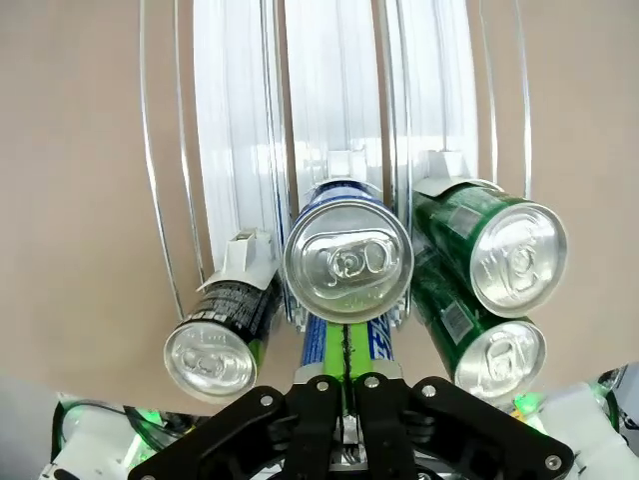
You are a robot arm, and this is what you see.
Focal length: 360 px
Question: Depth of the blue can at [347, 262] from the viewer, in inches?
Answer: It's about 5.5 inches away.

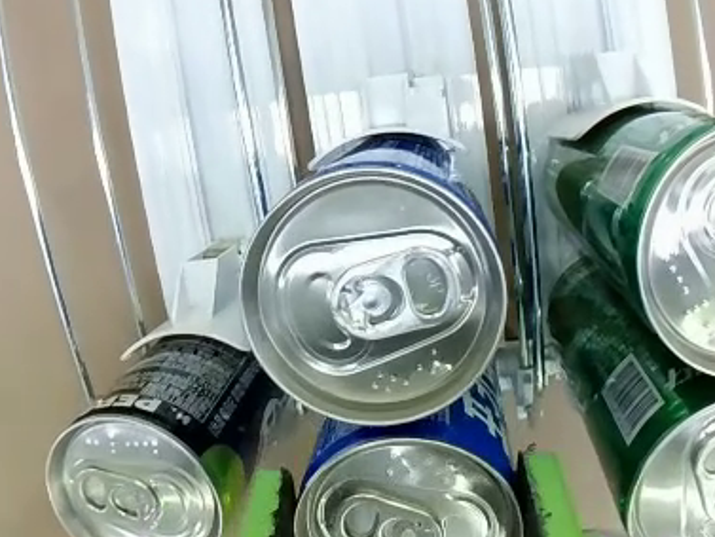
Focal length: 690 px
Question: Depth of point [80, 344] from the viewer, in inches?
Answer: It's about 11.7 inches away.

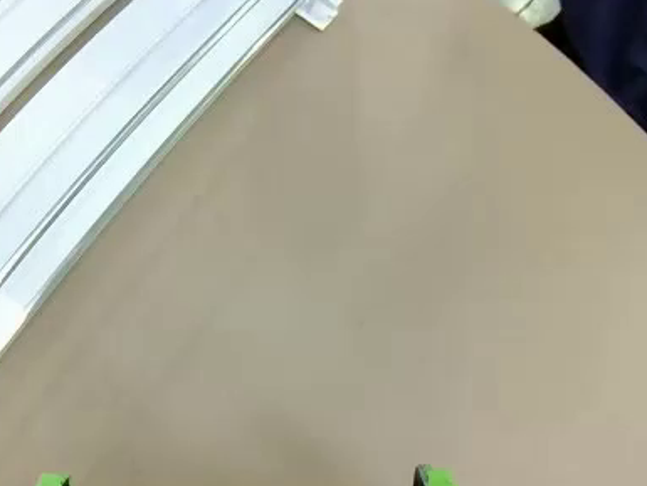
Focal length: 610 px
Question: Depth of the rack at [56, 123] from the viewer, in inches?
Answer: It's about 10.0 inches away.

